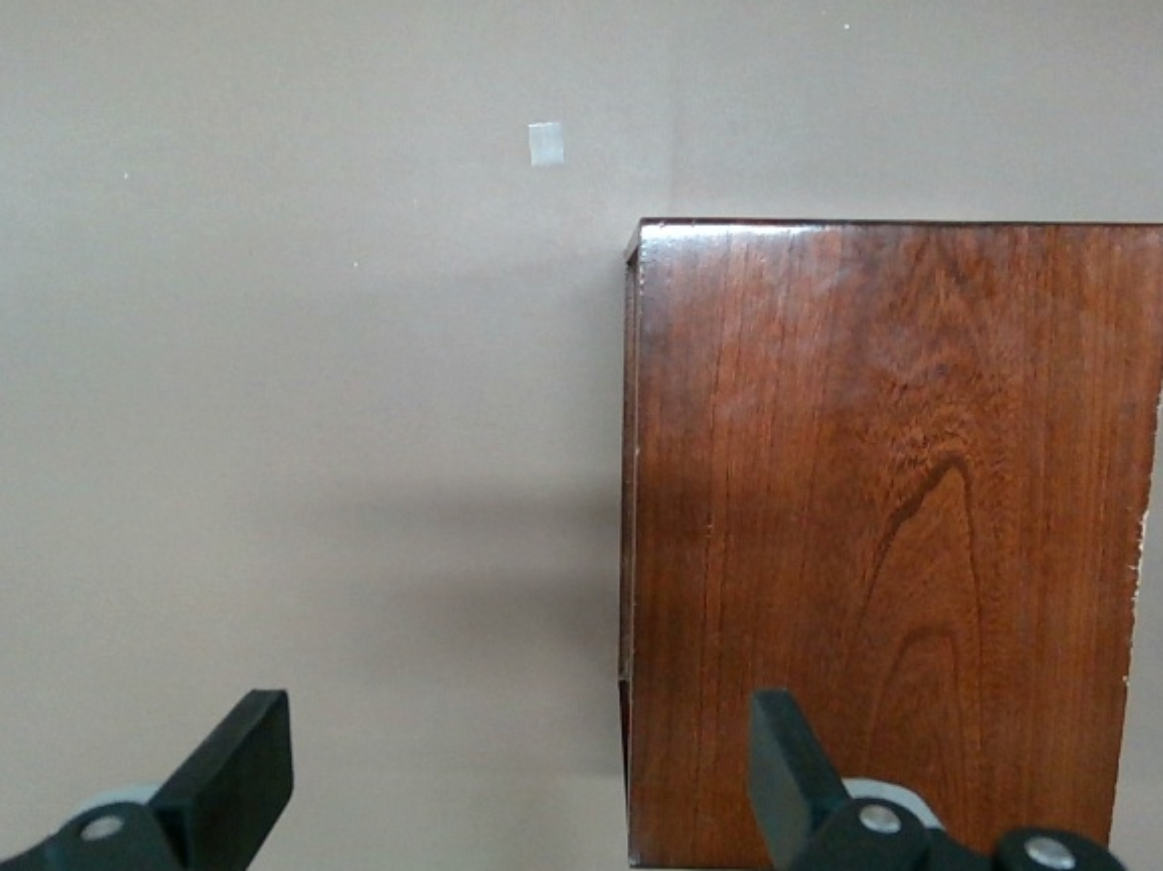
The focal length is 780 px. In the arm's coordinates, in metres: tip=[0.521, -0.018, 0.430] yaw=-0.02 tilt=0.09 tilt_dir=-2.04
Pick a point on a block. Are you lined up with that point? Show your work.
Block: pixel (892, 421)
Where the gripper would land: (578, 407)
Offset right in the image ≈ 0.160 m
Offset up in the image ≈ 0.022 m
Image right, in the arm's axes = (cos(yaw), sin(yaw)) = (cos(-0.02), sin(-0.02)) = (1.000, -0.020)
Image up, in the arm's axes = (-sin(yaw), cos(yaw)) = (0.020, 1.000)
Move = offset right × image right + offset up × image up = 0.160 × (1.000, -0.020) + 0.022 × (0.020, 1.000) = (0.160, 0.019) m
Goal = tip + move = (0.521, -0.018) + (0.160, 0.019) = (0.681, 0.001) m
Distance to move = √(0.160² + 0.019²) = 0.161 m
Lined up (within 0.02 m)? 0.161 ≥ 0.02, so no
